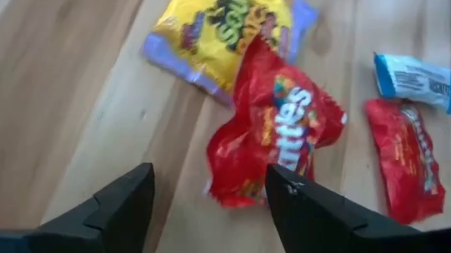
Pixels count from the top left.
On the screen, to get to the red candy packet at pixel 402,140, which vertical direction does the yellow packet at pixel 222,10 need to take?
down
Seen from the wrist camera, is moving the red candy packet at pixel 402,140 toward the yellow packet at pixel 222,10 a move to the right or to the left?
left
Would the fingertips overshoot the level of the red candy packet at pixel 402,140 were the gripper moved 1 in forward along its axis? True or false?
false
